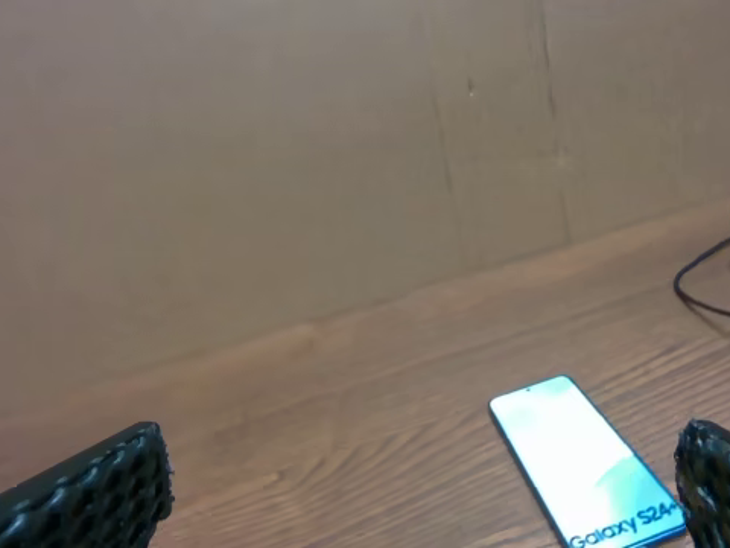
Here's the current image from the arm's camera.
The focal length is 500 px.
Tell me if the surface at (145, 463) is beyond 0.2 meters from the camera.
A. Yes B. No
B
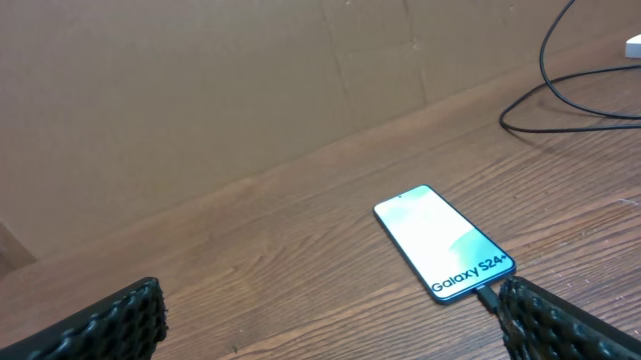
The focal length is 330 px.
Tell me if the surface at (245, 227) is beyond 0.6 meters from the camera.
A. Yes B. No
B
